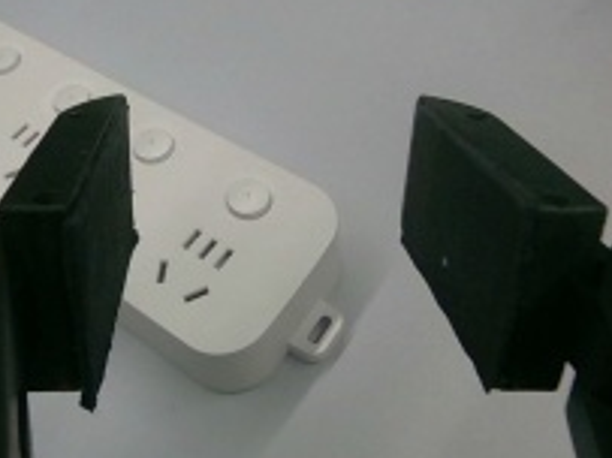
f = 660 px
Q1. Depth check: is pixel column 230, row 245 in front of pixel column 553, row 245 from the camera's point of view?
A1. Nope

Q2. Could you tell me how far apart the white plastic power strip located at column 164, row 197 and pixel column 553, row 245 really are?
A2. Roughly 156 mm

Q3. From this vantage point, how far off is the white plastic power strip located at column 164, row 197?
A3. Roughly 217 mm

